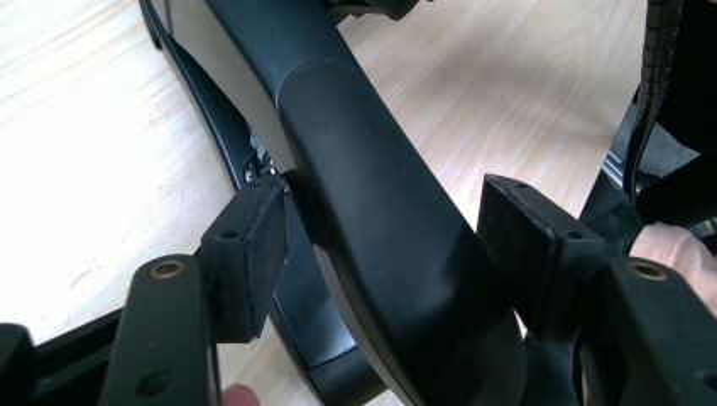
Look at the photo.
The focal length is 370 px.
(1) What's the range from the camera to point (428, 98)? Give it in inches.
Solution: ~8.9 inches
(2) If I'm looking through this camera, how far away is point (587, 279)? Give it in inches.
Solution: ~2.9 inches
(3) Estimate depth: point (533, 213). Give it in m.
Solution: ~0.082 meters
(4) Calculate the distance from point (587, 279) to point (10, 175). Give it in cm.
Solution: ~20.3 centimeters
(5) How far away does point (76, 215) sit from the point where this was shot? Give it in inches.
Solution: ~5.9 inches
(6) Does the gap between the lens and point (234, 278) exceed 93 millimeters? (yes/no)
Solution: no
